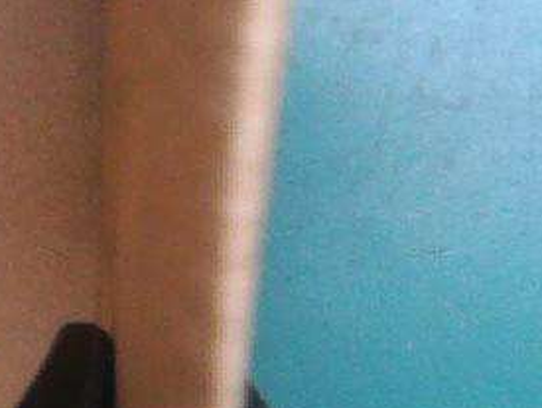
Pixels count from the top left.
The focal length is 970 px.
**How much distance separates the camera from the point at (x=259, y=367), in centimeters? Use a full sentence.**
From the lens, the point at (x=259, y=367) is about 18 cm away.

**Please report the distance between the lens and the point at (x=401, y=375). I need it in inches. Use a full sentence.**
The estimated depth of the point at (x=401, y=375) from the camera is 7 in.

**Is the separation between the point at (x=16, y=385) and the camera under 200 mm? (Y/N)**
Y

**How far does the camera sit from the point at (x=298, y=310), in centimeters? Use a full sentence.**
In camera coordinates, the point at (x=298, y=310) has a depth of 18 cm.

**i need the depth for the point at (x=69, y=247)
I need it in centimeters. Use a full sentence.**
The camera sees the point at (x=69, y=247) at a depth of 16 cm.

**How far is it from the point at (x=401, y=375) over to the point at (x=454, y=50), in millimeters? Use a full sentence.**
The straight-line distance between the point at (x=401, y=375) and the point at (x=454, y=50) is 60 mm.

